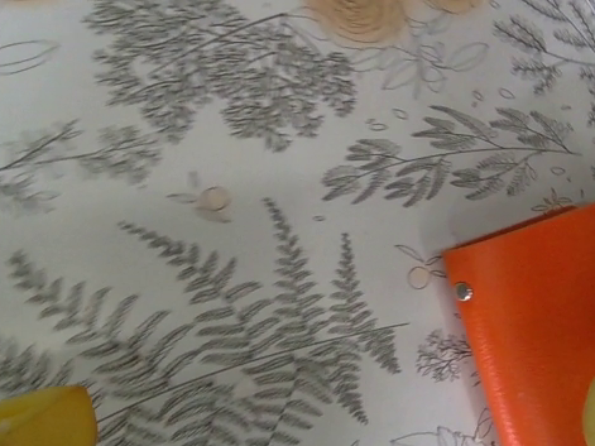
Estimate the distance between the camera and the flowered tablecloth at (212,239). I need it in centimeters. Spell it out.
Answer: fifteen centimetres
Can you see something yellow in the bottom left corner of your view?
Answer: Yes, there is a rounded yellow shape in the bottom left corner.
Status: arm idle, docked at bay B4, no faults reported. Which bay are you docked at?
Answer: Bay B4
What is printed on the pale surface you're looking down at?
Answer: It has sketch-like grey drawings of ferns and leafy sprigs, with some light orange touches.
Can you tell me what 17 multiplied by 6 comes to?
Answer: 17 multiplied by 6 is 102.
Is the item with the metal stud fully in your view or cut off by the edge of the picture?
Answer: Cut off by the edge
